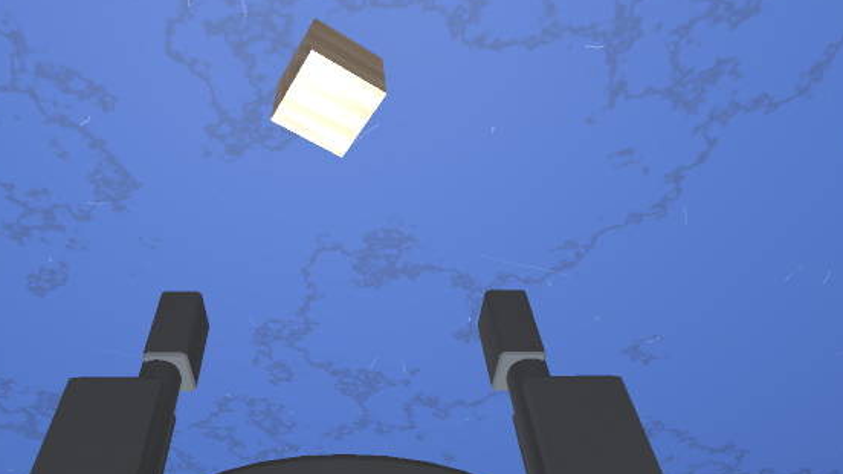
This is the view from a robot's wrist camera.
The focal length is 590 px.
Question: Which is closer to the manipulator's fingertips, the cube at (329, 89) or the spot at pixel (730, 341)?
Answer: The cube at (329, 89).

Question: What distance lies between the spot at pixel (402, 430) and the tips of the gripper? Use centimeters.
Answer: 25.8 centimetres.

